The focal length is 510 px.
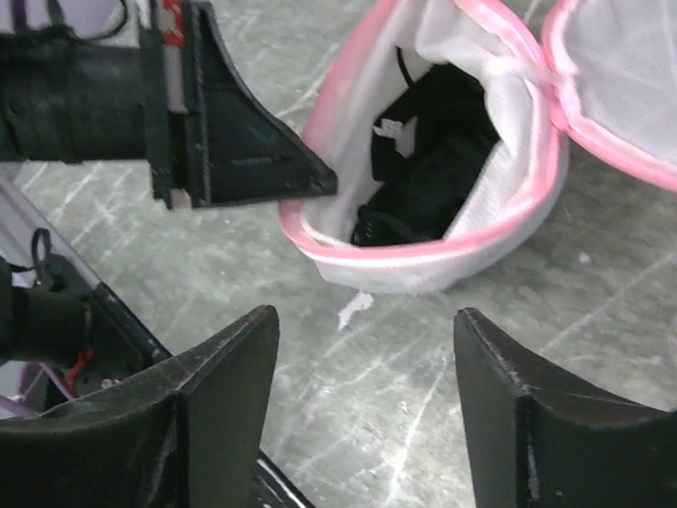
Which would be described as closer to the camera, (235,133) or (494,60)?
(494,60)

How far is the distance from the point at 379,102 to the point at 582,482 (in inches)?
10.89

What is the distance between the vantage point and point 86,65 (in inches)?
9.38

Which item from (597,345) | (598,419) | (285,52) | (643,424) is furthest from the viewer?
(285,52)

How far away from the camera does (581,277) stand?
0.28 meters

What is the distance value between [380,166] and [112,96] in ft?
0.51

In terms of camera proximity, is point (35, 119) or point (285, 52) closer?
point (35, 119)

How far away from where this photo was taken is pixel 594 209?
0.936 feet

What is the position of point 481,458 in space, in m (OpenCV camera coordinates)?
(0.030, 0.043, 0.104)

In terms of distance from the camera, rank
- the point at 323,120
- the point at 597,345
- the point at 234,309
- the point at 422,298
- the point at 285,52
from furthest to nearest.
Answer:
the point at 285,52 → the point at 234,309 → the point at 422,298 → the point at 323,120 → the point at 597,345

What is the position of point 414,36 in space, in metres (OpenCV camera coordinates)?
(0.043, -0.121, 0.281)

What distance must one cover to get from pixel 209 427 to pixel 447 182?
25.4cm

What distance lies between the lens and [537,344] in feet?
0.93

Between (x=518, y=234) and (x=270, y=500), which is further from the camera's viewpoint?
(x=270, y=500)

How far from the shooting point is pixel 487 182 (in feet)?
0.74

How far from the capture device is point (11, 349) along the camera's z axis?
0.42m

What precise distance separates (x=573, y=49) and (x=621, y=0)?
50mm

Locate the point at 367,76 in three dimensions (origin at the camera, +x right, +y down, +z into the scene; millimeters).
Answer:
(17, -102, 292)

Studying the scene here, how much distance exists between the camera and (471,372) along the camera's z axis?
115mm

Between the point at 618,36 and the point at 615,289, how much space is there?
13.8 centimetres

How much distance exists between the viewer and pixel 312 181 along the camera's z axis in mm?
296

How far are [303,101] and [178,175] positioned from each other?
0.669 feet

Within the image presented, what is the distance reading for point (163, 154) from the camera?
0.799ft
